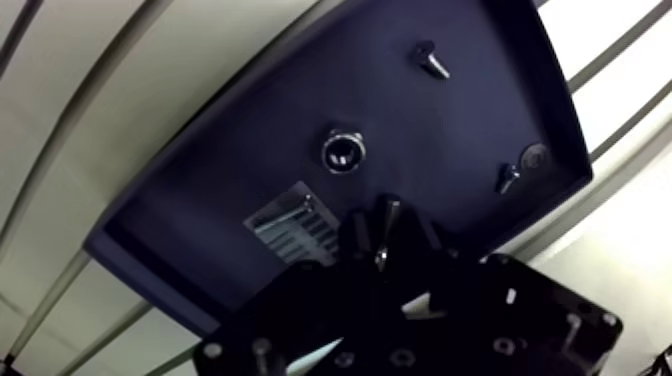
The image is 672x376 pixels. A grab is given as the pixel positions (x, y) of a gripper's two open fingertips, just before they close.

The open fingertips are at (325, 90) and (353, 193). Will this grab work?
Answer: Yes

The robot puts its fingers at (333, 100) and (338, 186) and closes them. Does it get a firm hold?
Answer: Yes

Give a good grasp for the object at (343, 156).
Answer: [[294, 153], [386, 136]]

